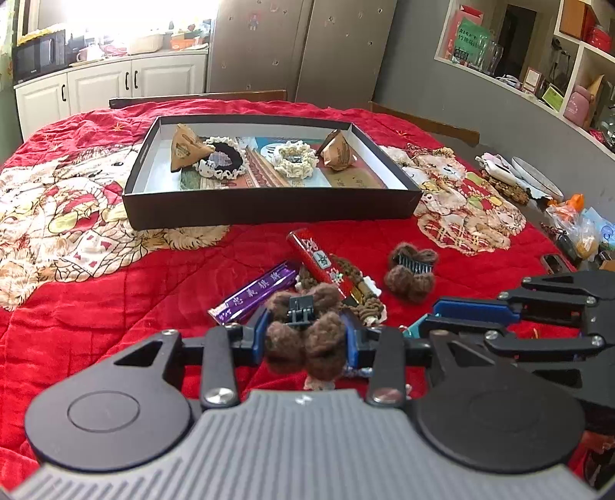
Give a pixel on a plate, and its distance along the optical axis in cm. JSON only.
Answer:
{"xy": [538, 177], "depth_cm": 65.1}

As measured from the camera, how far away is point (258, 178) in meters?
0.327

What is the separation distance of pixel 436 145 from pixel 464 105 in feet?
2.247

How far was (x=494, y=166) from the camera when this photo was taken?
0.557 meters

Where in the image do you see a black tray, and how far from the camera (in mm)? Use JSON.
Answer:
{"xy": [269, 208], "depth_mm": 266}

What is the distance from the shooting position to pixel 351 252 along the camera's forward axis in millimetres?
271

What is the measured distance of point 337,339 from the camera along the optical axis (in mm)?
119

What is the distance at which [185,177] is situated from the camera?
0.302 metres

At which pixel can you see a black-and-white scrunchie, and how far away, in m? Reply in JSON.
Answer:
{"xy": [225, 158], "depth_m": 0.319}

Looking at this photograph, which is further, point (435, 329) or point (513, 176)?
point (513, 176)

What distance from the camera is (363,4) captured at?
1057mm

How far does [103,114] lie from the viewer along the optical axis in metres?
0.416

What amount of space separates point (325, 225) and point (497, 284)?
21.1 cm

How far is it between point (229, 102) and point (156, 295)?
468mm

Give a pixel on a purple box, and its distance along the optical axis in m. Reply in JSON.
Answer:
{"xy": [254, 292], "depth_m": 0.204}

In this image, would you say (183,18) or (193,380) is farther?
(183,18)

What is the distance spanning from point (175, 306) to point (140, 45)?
1791 millimetres

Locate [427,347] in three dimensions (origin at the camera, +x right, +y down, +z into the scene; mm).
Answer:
(43, 36, 88)

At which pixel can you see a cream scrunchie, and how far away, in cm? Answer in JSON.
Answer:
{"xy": [294, 158], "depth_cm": 36.0}

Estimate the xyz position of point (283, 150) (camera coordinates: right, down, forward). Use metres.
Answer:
(-0.027, -0.120, 0.351)

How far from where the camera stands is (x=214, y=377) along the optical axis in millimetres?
67

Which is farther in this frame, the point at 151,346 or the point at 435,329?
the point at 435,329
